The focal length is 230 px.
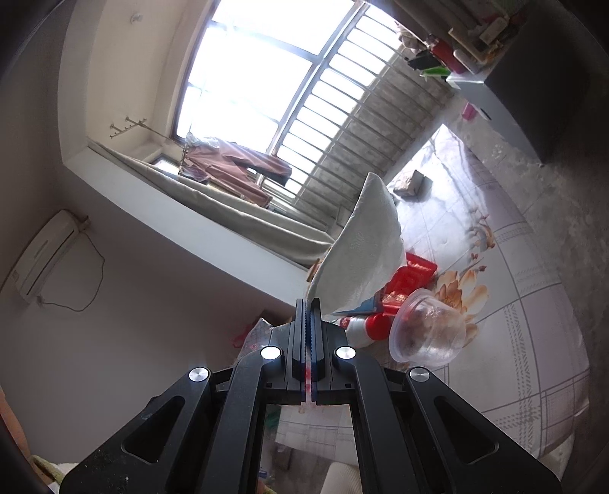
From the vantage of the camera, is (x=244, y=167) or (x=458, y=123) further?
(x=244, y=167)

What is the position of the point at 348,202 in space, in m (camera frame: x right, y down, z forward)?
(0.391, -0.497, 2.439)

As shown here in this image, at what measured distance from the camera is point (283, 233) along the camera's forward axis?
5.085 feet

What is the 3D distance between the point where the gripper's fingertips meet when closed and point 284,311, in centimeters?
129.9

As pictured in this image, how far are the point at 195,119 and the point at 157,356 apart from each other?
2.309m

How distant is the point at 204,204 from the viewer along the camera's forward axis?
4.686 feet

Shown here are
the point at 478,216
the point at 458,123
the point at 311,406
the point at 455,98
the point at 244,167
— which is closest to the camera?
the point at 478,216

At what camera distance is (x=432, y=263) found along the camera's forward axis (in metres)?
0.300

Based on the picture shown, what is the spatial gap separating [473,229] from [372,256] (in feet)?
0.675

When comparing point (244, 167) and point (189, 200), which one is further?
point (244, 167)

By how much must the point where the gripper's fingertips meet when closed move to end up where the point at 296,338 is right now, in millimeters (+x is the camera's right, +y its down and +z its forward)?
(-8, 2, -34)

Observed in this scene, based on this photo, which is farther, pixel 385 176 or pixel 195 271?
pixel 385 176

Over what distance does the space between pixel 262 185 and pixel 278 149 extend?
1.465ft

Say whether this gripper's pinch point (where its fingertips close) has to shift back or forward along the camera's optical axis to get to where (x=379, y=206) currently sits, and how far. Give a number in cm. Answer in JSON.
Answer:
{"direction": "forward", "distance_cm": 2.0}

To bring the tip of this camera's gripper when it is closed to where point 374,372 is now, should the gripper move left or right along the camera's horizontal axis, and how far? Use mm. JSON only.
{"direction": "right", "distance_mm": 20}

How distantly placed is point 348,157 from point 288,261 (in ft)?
3.984

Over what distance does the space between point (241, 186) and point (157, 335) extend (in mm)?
1330

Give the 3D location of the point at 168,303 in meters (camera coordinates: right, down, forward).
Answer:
(-1.023, 0.385, 1.417)

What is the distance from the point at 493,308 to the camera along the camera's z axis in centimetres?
18.1

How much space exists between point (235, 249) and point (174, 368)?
97.1cm

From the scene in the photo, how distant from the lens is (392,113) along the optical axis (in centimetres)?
169.7

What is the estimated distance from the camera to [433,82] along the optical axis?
1.385 m

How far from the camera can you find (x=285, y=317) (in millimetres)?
1400

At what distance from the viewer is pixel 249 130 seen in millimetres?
2152

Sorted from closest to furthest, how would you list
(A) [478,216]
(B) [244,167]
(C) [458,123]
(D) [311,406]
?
(A) [478,216]
(D) [311,406]
(C) [458,123]
(B) [244,167]

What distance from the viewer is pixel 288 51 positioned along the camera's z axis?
155.1 centimetres

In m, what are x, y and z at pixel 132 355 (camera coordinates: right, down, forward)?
(-1.301, 0.770, 1.193)
